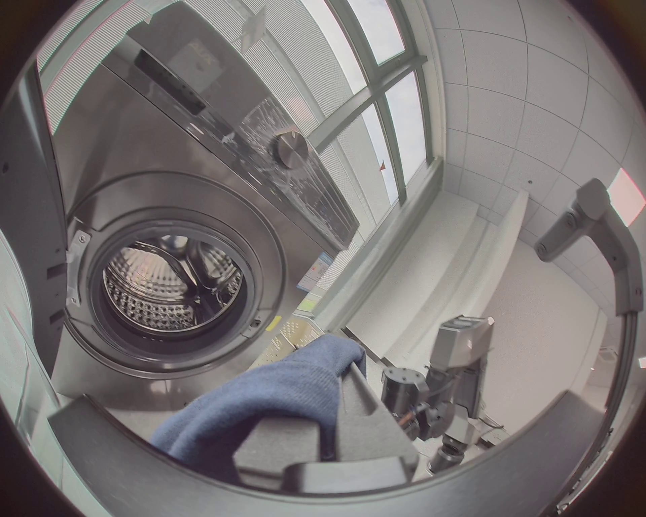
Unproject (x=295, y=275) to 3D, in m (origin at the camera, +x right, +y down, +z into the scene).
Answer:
(-0.063, 0.040, 0.399)

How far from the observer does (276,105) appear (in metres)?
0.195

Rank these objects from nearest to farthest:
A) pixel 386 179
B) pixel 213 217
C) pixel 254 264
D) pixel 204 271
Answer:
1. pixel 213 217
2. pixel 254 264
3. pixel 204 271
4. pixel 386 179

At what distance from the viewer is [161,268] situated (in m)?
0.422

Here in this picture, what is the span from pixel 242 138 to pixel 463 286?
2880mm

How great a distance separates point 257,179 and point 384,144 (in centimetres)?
166.8

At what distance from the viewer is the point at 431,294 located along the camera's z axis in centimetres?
221.5

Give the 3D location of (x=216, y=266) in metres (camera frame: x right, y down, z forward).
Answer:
(-0.375, 0.028, 0.558)

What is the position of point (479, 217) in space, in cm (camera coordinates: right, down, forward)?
(249.4, -64.7, 216.8)

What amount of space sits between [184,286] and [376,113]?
5.597 ft

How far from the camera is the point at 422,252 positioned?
2307 mm

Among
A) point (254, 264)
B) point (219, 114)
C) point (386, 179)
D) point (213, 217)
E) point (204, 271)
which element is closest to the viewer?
point (219, 114)

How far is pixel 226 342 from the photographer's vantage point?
1.171ft

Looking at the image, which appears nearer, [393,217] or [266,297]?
[266,297]

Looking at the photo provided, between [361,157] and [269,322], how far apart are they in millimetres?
1462

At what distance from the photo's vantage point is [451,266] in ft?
7.201

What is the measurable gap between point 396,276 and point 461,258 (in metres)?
1.046

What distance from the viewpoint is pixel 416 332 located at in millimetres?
2191

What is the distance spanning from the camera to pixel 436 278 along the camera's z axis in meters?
2.128

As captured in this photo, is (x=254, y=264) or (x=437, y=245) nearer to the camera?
(x=254, y=264)

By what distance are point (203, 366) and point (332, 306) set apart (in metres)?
1.739

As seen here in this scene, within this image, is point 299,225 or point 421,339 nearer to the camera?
point 299,225

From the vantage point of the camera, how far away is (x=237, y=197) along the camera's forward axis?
0.766ft
